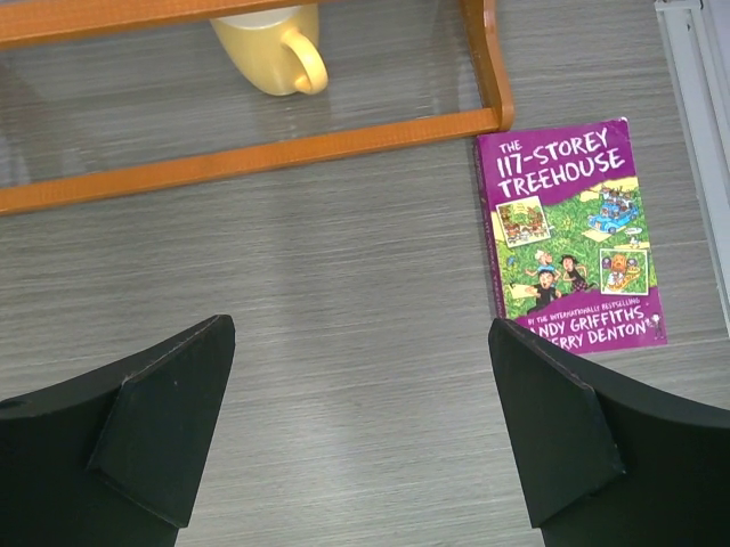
If a cloth were dragged sideways across the view toward the left, which would be the final one it met, the yellow mug or the purple booklet? Answer in JSON.
=> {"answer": "the yellow mug"}
In the camera image, which way should you not move to go from the purple booklet toward the yellow mug, right or left? Answer in JSON.
=> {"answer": "right"}
Which side of the photo, top or bottom, should a crop start from so that the purple booklet disappears before the yellow mug? Answer in JSON.
=> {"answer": "bottom"}
